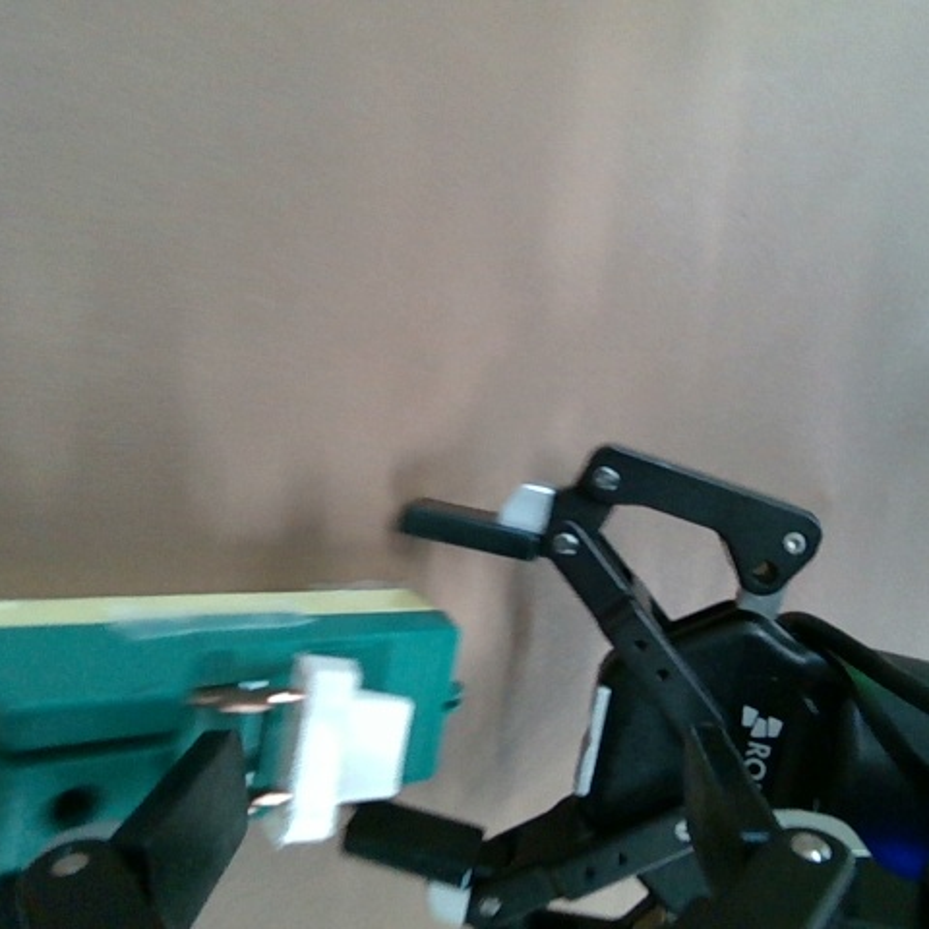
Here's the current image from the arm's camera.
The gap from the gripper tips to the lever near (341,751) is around 28 millimetres.
